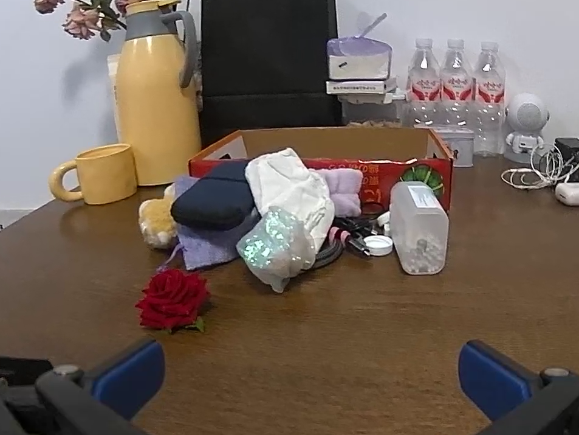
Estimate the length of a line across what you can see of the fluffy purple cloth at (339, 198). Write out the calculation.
Physical size ≈ 5.3 cm
Opposite edges: (339, 168), (339, 216)
Size in pixels = 216 − 168 = 48 px
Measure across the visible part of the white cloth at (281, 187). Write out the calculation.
Physical size ≈ 10.4 cm
Opposite edges: (253, 160), (327, 229)
Size in pixels = √((327 − 253)² + (229 − 160)²) = 101 px
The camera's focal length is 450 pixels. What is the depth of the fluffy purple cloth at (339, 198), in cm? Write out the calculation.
Distance = focal length × physical size ÷ size in pixels = 450 × 5.3 ÷ 48 = 49.7 cm
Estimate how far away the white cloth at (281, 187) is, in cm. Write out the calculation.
Distance = focal length × physical size ÷ size in pixels = 450 × 10.4 ÷ 101 = 46.3 cm
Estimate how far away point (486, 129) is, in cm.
81.5
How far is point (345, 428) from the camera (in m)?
0.24
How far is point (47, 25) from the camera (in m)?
0.93
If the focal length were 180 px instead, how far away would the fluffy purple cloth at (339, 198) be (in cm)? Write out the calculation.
Distance = focal length × physical size ÷ size in pixels = 180 × 5.3 ÷ 48 = 19.9 cm
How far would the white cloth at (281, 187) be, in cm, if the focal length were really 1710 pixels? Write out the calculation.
Distance = focal length × physical size ÷ size in pixels = 1710 × 10.4 ÷ 101 = 176.1 cm
